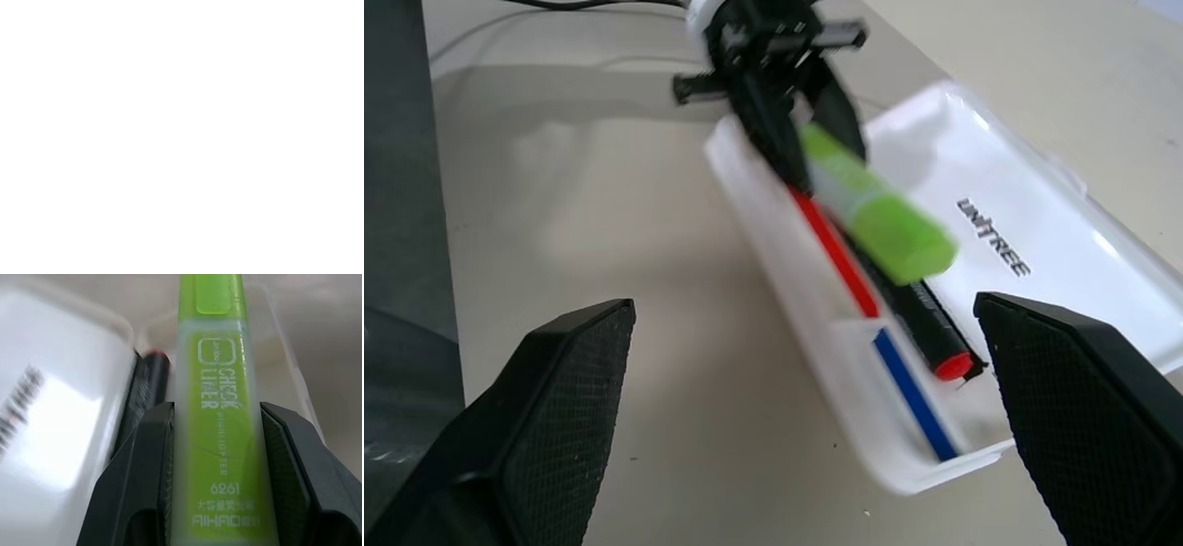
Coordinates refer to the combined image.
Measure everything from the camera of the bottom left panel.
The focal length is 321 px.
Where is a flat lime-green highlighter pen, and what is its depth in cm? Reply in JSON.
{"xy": [221, 407], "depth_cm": 8.7}
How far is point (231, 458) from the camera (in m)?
0.079
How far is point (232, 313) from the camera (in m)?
0.108
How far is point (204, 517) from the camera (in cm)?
7.4
